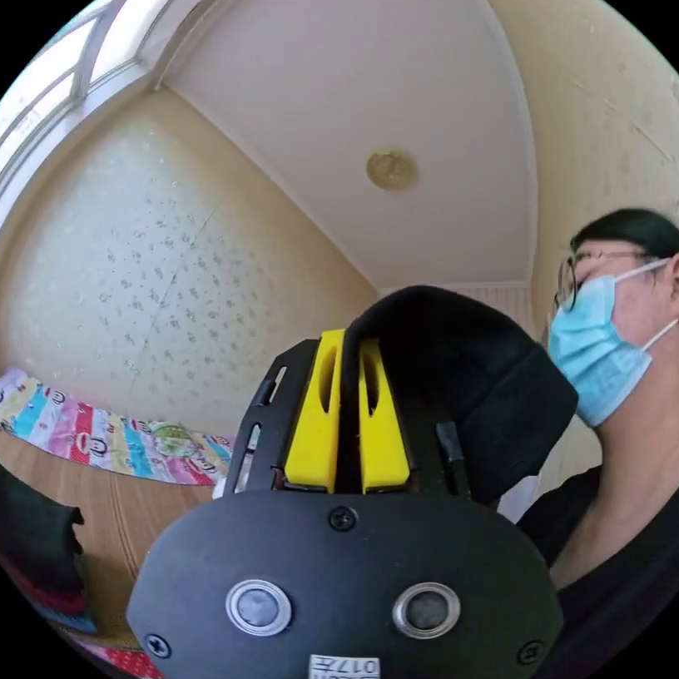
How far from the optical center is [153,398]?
54.44 inches

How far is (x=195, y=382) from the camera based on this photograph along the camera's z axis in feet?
5.50

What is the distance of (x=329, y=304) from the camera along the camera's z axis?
2686mm

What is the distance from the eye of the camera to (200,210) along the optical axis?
5.151 ft

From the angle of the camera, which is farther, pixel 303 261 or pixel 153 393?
pixel 303 261

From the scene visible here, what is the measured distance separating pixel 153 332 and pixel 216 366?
59.4 centimetres

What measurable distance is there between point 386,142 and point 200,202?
155.6 cm

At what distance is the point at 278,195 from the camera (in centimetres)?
205.5

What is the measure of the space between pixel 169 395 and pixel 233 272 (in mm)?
1130

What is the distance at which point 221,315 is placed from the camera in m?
1.84

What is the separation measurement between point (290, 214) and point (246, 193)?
51.9cm

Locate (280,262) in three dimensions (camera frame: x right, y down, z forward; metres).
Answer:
(-0.585, -0.752, 2.201)

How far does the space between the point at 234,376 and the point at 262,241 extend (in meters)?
1.25

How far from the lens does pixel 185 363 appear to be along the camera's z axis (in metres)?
1.61

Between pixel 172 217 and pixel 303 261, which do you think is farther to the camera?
pixel 303 261

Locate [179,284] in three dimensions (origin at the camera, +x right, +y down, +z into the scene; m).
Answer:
(-1.246, -0.412, 1.552)

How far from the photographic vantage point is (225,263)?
5.948 ft

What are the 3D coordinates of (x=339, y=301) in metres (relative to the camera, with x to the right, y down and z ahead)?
(-0.008, -0.452, 2.786)

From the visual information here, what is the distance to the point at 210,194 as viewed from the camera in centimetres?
158.8

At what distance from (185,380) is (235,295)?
32.09 inches
